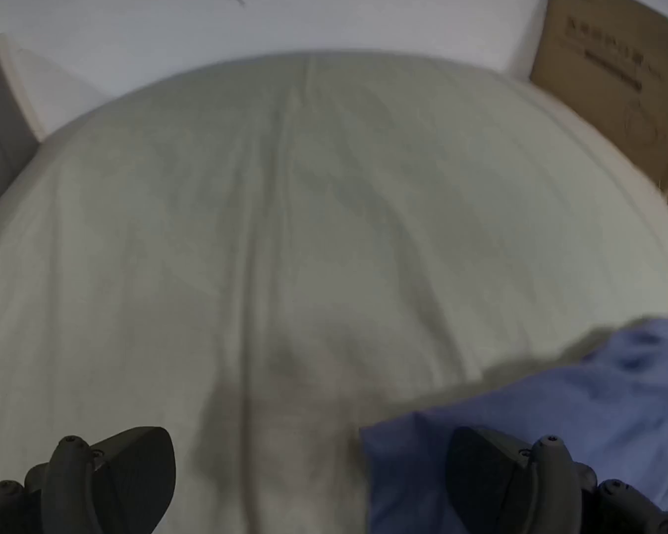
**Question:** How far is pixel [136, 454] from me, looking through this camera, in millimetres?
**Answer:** 54 mm

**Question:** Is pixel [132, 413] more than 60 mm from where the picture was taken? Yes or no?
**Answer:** yes

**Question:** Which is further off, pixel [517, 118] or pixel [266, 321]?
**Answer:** pixel [517, 118]

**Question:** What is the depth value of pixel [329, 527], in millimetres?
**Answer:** 72 mm

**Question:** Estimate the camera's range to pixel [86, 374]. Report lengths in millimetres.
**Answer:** 101 mm

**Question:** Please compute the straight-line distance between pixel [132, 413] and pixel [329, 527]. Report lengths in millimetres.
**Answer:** 98 mm

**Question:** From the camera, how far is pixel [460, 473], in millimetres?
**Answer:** 74 mm

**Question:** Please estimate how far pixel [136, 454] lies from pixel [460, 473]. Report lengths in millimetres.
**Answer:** 105 mm

